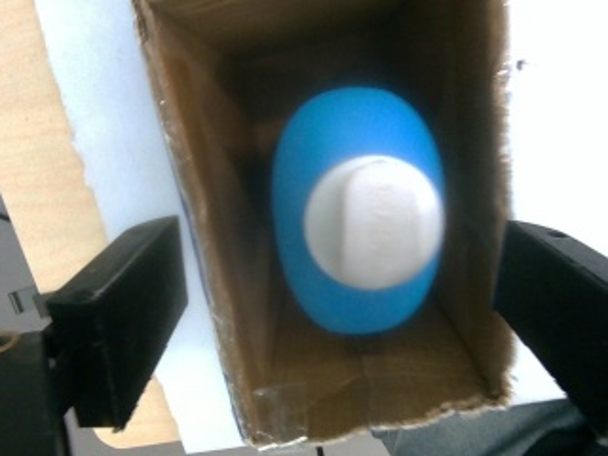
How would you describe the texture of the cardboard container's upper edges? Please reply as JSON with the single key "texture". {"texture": "rough and ragged"}
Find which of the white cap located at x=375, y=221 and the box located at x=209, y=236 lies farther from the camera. The box
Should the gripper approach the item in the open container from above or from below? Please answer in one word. Above
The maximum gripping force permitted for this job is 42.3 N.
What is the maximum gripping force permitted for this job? 42.3 N
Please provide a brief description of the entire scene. An open brown cardboard box, viewed from above, holds a rounded blue object with a white, round top. Dark gripper fingers are visible on the left and right sides. Beneath and around the box are a white surface and a section of light wood.
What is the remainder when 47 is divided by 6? The remainder is 5.
